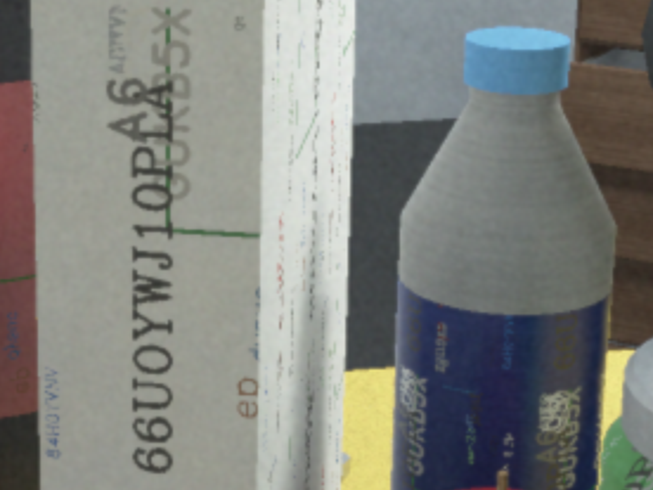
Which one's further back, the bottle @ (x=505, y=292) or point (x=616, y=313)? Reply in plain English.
Point (x=616, y=313) is the more distant one.
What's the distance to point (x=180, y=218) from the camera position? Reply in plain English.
About 16.3 inches from the camera.
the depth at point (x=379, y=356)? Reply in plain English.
Its depth is about 114.1 inches.
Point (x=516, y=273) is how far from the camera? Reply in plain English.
I'd say 21.7 inches.
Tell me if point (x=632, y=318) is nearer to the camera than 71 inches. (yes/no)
No.
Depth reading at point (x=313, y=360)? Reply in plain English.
Around 21.4 inches.
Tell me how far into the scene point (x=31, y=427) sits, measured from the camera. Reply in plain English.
25.7 inches, roughly.
